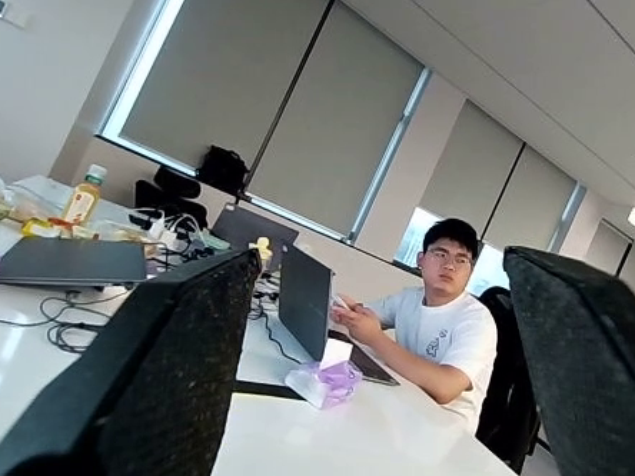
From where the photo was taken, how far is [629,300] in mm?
63

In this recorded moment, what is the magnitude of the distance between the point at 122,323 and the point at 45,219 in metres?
1.206

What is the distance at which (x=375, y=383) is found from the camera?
3.450 feet

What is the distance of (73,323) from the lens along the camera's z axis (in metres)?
0.721

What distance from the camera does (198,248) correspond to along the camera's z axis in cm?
144.4

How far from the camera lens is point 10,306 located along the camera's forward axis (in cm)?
70.2

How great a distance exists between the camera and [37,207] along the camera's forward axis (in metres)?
1.161

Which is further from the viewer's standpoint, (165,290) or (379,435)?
(379,435)

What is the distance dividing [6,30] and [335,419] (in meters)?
2.097

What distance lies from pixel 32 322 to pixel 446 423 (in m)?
0.823

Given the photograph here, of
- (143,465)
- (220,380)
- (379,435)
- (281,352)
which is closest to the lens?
(143,465)

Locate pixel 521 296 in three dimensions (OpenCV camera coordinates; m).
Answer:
(0.044, 0.013, 0.089)

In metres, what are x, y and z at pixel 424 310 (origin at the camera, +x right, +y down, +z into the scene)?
(0.361, 0.247, 1.434)

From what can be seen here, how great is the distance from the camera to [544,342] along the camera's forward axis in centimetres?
7.8

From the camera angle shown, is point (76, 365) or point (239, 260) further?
point (239, 260)

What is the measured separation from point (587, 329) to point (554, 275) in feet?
0.045

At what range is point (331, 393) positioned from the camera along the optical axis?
0.794 m

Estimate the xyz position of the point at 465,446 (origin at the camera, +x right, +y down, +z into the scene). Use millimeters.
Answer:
(313, 441, 894)

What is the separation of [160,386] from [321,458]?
63.5cm

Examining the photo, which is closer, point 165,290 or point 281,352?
point 165,290

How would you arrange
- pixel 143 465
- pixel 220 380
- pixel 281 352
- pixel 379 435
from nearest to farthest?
pixel 143 465, pixel 220 380, pixel 379 435, pixel 281 352

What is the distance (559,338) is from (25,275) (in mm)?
886

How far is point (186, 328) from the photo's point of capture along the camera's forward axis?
0.073m
